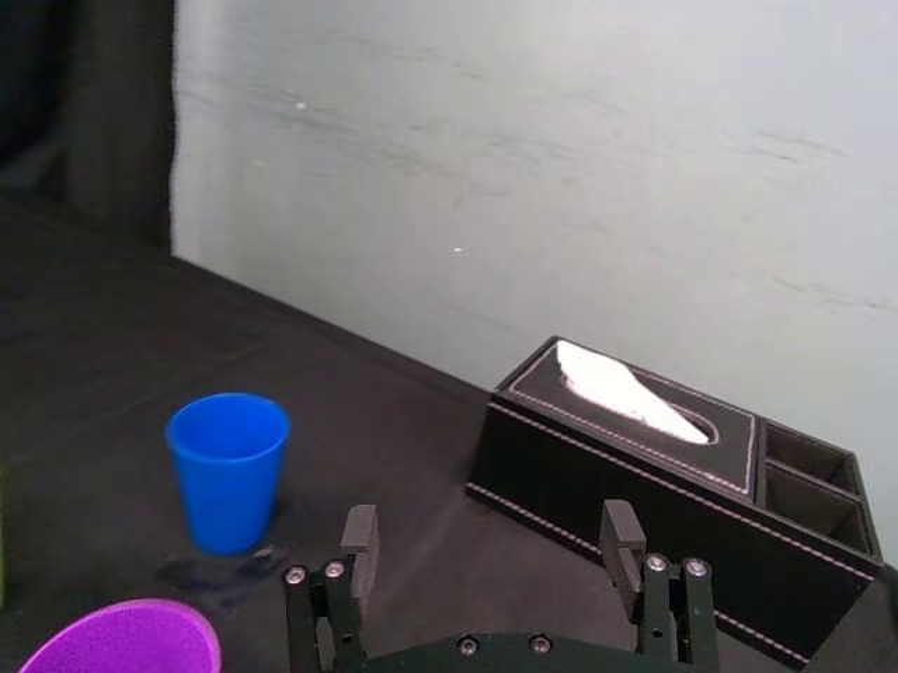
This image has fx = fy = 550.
check: width of the blue cup at pixel <226, 438> < 1in?
no
How far does the purple cup at pixel <148, 634> lie from the point of view of this shot? (in inches)
~8.5in
Report the longest visible dimension of the blue cup at pixel <226, 438>. (in inches)
~3.7in
How much distance separates the camera from the blue cup at pixel <226, 438>? (in inches)
~13.7in
